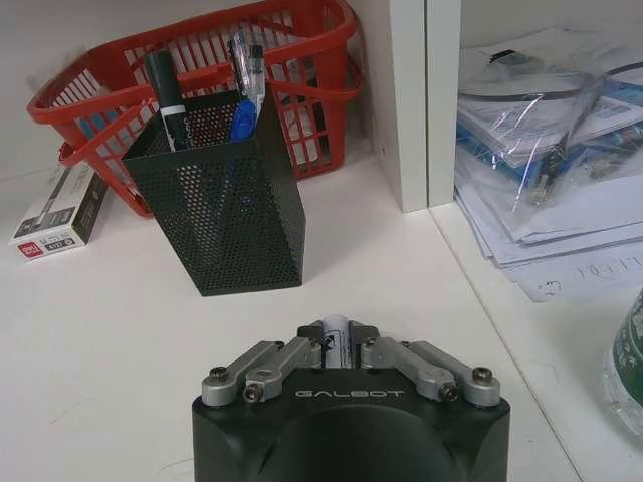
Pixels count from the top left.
<question>Estimate how far from the lens the point at 158,318 is. Reply in plain English.</question>
<answer>It's roughly 0.266 m from the lens.</answer>
<question>Distance, the point at 516,292 to the point at 158,318? Reply in plain English.</question>
<answer>Around 0.228 m, point to point.</answer>
<question>quick q: the point at 349,190 farther from cam than the point at 516,292? True or false?</question>
<answer>True</answer>
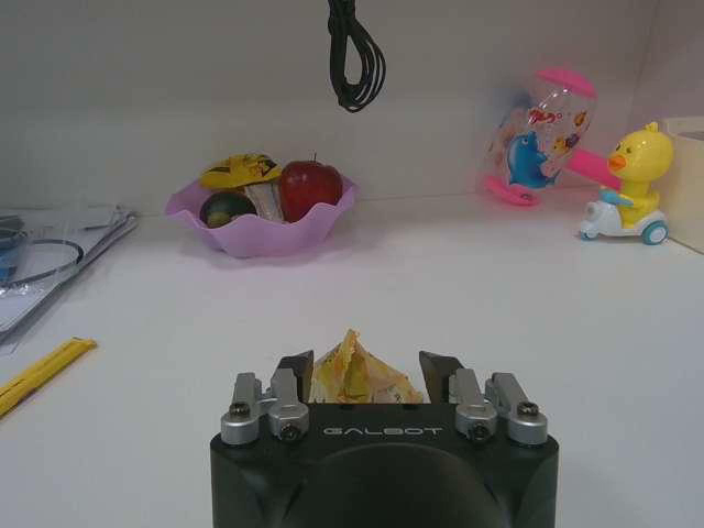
<question>Estimate how far from the lens the pink fruit bowl at 262,220 is. Reply in plain English.</question>
<answer>It's roughly 0.409 m from the lens.</answer>
<question>Distance, the point at 404,322 to the pink fruit bowl at 262,220? Reply in plain English.</question>
<answer>Around 0.166 m, point to point.</answer>
<question>quick q: the point at 304,271 farther from cam than the point at 127,469? True or false?</question>
<answer>True</answer>
